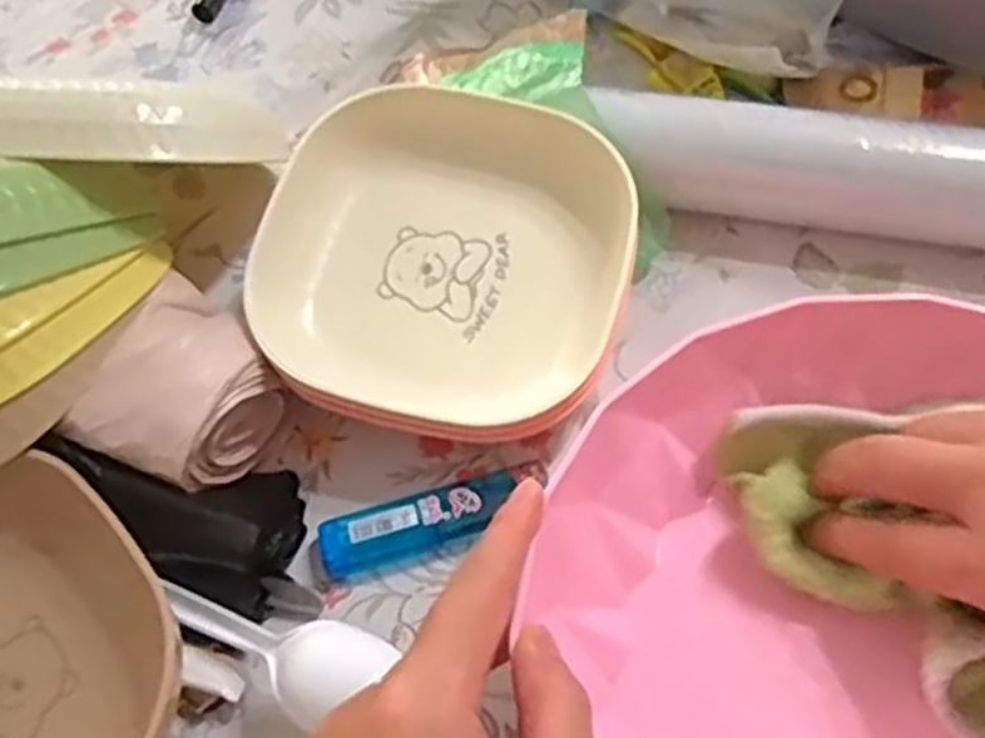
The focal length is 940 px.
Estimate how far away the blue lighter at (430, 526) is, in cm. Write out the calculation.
Endpoints: (313, 545), (516, 486)
Physical size ≈ 7.8 cm
Size in the image = sqrt((516 - 313)^2 + (545 - 486)^2) = 211 px
Distance = focal length * physical size / size in the image = 940 * 7.8 / 211 = 34.7 cm
